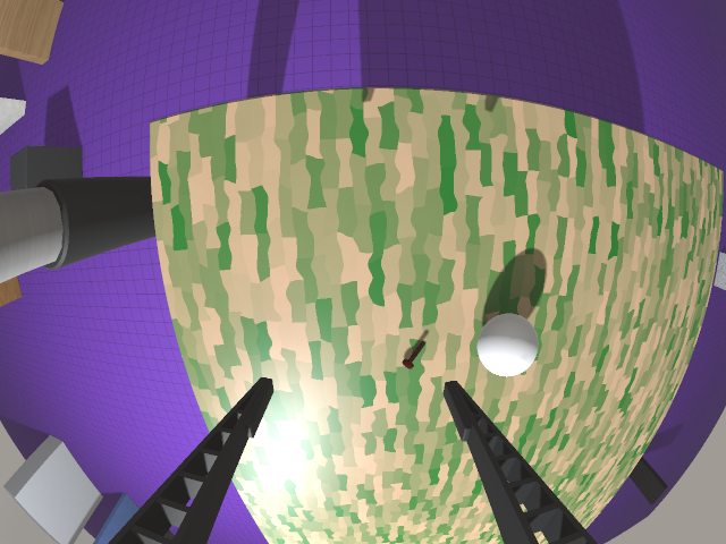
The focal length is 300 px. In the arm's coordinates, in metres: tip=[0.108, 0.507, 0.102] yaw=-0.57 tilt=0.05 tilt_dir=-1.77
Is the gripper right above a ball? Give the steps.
Ball: pixel (507, 345)
Spot straight below the gripper: (357, 301)
Offset right in the picture ≈ 0.101 m
Offset up in the picture ≈ -0.016 m
Picture right, in the arm's axes = (cos(yaw), sin(yaw)) = (cos(-0.57), sin(-0.57)) = (0.842, -0.540)
Picture up, in the arm's axes = (-sin(yaw), cos(yaw)) = (0.540, 0.842)
Move = offset right × picture right + offset up × picture up = 0.101 × (0.842, -0.540) + (-0.016) × (0.540, 0.842) = (0.076, -0.068) m
Goal = tip + move = (0.108, 0.507) + (0.076, -0.068) = (0.184, 0.439) m
Length of the move = √(0.076² + (-0.068)²) = 0.102 m
Lined up (within 0.02 m)? 0.102 ≥ 0.02, so no
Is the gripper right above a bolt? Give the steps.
Bolt: pixel (413, 356)
Spot straight below the gripper: (357, 301)
Offset right in the picture ≈ 0.043 m
Offset up in the picture ≈ -0.043 m
Picture right, in the arm's axes = (cos(yaw), sin(yaw)) = (cos(-0.57), sin(-0.57)) = (0.842, -0.540)
Picture up, in the arm's axes = (-sin(yaw), cos(yaw)) = (0.540, 0.842)
Move = offset right × picture right + offset up × picture up = 0.043 × (0.842, -0.540) + (-0.043) × (0.540, 0.842) = (0.013, -0.059) m
Goal = tip + move = (0.108, 0.507) + (0.013, -0.059) = (0.121, 0.448) m
Length of the move = √(0.013² + (-0.059)²) = 0.060 m
Lined up (within 0.02 m)? 0.060 ≥ 0.02, so no
